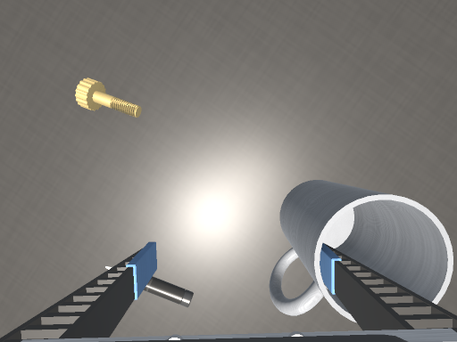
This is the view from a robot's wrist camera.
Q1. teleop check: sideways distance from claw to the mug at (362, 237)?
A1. Roughly 11.9 centimetres to the right for the mug at (362, 237).

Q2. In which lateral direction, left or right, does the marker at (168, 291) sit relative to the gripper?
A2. Left.

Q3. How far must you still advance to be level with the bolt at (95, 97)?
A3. 7.1 centimetres forward.

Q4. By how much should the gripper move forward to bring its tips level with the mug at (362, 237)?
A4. 5.6 centimetres forward.

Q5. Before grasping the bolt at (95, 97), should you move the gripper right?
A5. nope

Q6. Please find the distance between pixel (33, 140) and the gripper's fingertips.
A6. 24.3 centimetres, roughly.

